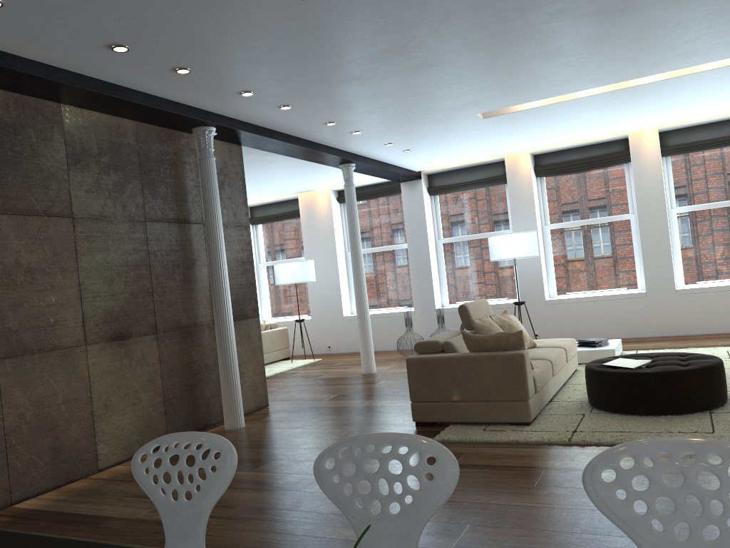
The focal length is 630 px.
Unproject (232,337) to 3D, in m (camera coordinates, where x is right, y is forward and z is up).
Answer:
(-1.27, 6.07, -0.61)

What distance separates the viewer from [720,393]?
15.8ft

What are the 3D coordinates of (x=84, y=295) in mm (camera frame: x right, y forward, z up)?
(-2211, 4982, -166)

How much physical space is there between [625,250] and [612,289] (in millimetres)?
621

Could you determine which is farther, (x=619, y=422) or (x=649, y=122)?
(x=649, y=122)

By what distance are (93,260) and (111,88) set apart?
53.3 inches

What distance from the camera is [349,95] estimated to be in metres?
5.89

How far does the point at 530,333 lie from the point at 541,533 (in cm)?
729

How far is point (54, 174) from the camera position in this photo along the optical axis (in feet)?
15.9

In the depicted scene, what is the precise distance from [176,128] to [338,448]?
492 cm

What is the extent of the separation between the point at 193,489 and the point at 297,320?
8884 mm

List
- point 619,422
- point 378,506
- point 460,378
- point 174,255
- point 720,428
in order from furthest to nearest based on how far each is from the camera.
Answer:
point 174,255 → point 460,378 → point 619,422 → point 720,428 → point 378,506

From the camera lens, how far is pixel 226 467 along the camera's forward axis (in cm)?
190

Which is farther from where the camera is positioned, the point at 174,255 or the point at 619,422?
the point at 174,255

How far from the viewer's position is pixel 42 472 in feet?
14.8

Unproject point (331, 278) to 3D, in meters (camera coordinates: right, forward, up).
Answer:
(-0.62, 11.61, -0.09)

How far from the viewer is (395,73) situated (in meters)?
5.38

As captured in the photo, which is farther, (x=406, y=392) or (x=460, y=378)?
(x=406, y=392)

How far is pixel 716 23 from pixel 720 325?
517cm

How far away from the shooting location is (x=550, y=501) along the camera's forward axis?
335 cm

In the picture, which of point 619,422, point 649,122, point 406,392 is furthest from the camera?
point 649,122

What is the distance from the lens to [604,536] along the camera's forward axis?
2858 millimetres

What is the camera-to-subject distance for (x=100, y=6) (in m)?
3.64
